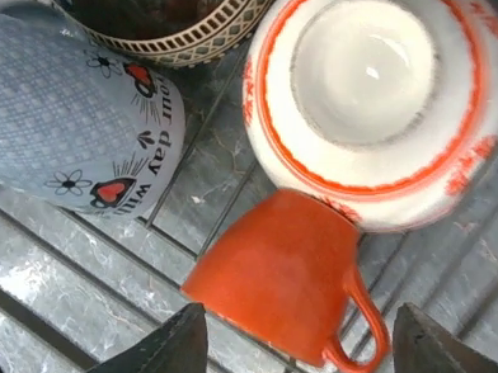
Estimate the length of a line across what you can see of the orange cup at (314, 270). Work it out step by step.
Actual span ≈ 5.7 cm
Edges: (270, 344), (345, 218)
Apparent span = √((345 − 270)² + (344 − 218)²) = 147 px
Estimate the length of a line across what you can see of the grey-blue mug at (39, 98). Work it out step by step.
Actual span ≈ 5.8 cm
Edges: (7, 184), (63, 36)
Apparent span = √((63 − 7)² + (184 − 36)²) = 158 px
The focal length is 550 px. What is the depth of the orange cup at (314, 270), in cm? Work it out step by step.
Depth = focal length × actual span / apparent span = 550 × 5.7 / 147 = 21.3 cm
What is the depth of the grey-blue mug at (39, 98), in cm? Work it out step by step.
Depth = focal length × actual span / apparent span = 550 × 5.8 / 158 = 20.2 cm
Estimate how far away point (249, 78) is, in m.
0.209
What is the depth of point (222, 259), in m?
0.203
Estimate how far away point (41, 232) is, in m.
0.303
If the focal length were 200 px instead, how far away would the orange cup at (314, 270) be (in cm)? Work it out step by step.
Depth = focal length × actual span / apparent span = 200 × 5.7 / 147 = 7.8 cm
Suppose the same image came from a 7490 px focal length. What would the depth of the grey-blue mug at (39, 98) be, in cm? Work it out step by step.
Depth = focal length × actual span / apparent span = 7490 × 5.8 / 158 = 274.9 cm
